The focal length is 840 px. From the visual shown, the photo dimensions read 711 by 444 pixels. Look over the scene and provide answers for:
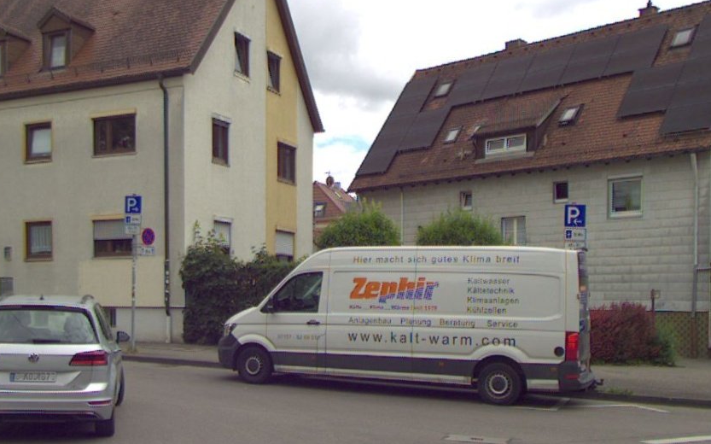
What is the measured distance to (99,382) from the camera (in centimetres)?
862

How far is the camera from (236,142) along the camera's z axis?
83.1ft

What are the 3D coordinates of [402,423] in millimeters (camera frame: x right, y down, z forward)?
(593, 2482, 10784)

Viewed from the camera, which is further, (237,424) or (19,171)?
(19,171)

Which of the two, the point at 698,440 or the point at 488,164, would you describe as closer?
the point at 698,440

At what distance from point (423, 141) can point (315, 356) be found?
21707 mm

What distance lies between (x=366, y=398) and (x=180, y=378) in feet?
11.7

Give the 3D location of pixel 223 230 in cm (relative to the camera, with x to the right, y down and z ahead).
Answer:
(-387, 25, 2432)

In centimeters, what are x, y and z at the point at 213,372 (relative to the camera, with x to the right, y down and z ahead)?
(-270, 275, 1565)

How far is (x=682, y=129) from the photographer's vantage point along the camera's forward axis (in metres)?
28.1

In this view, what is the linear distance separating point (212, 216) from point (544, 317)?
1240cm

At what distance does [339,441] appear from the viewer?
9.23m

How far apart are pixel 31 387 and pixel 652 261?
940 inches

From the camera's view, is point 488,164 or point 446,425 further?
point 488,164

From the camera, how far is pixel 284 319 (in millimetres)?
15179

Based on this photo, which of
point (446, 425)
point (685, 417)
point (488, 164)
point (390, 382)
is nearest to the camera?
point (446, 425)

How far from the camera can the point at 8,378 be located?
8.24 metres

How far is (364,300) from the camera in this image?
1473cm

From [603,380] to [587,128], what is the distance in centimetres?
1682

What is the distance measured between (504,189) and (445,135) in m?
4.19

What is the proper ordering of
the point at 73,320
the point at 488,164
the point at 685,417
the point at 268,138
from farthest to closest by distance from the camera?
the point at 488,164 > the point at 268,138 > the point at 685,417 > the point at 73,320

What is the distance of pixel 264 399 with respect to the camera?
12.5 metres

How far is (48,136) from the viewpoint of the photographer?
23.7 m
